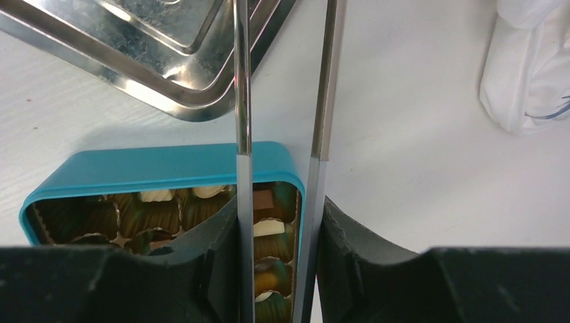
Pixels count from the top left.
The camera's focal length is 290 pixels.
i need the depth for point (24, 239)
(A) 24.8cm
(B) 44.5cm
(A) 24.8cm
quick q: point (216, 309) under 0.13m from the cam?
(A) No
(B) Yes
(B) Yes
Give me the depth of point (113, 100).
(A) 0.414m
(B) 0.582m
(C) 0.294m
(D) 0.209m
(D) 0.209m
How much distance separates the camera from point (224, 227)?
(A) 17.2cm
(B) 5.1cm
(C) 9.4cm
(C) 9.4cm
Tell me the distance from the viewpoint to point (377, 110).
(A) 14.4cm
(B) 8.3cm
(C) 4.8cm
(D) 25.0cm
(D) 25.0cm
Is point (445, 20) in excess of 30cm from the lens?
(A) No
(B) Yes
(A) No
